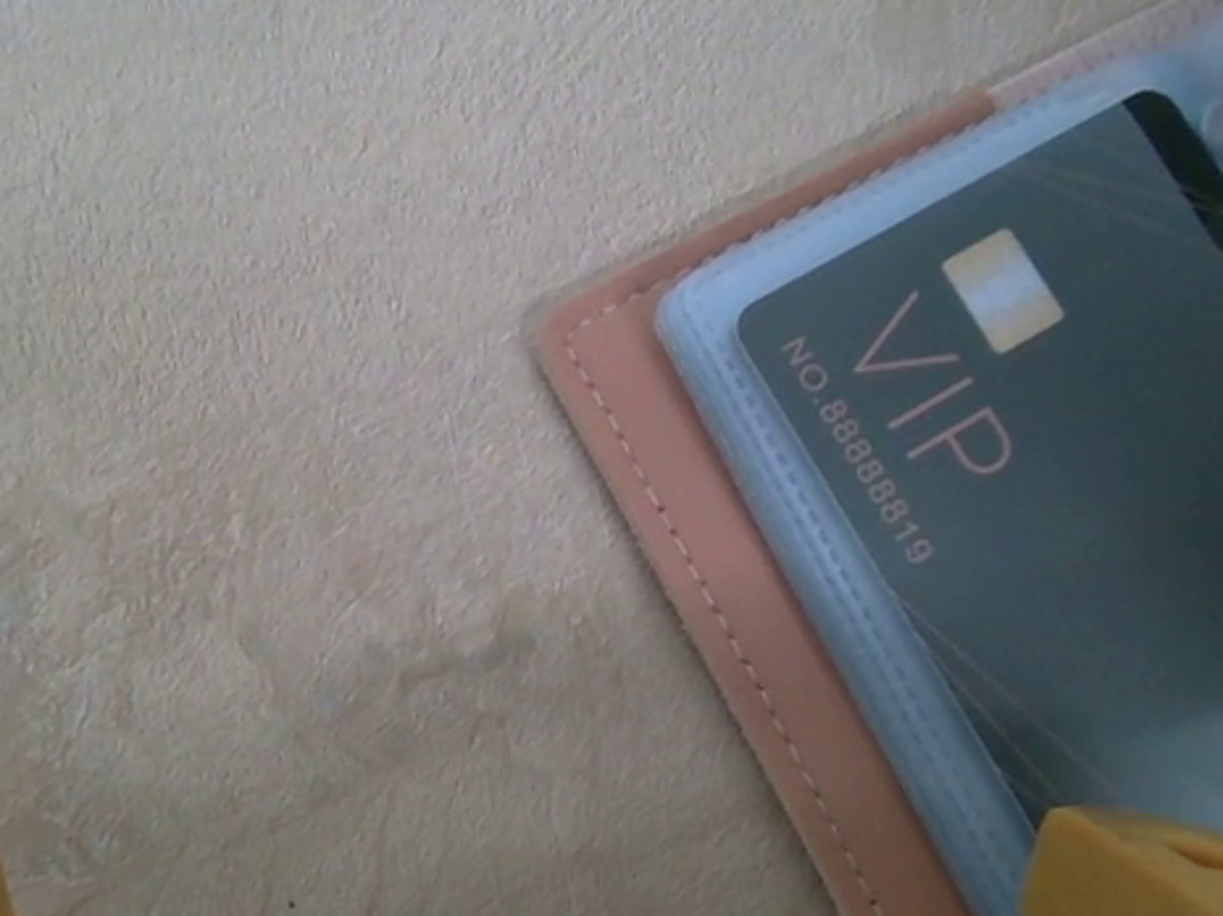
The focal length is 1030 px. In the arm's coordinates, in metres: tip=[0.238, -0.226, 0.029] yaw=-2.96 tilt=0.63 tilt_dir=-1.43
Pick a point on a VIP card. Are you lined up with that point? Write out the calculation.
VIP card: pixel (1087, 498)
Where the gripper would land, going straight down: (501, 841)
Offset right in the image ≈ 0.058 m
Offset up in the image ≈ 0.035 m
Image right, in the arm's axes = (cos(yaw), sin(yaw)) = (cos(-2.96), sin(-2.96)) = (-0.984, -0.181)
Image up, in the arm's axes = (-sin(yaw), cos(yaw)) = (0.181, -0.984)
Move = offset right × image right + offset up × image up = 0.058 × (-0.984, -0.181) + 0.035 × (0.181, -0.984) = (-0.051, -0.045) m
New position = tip + move = (0.238, -0.226) + (-0.051, -0.045) = (0.187, -0.271) m
Distance to move = √((-0.051)² + (-0.045)²) = 0.068 m
Lined up (within 0.02 m)? 0.068 ≥ 0.02, so no
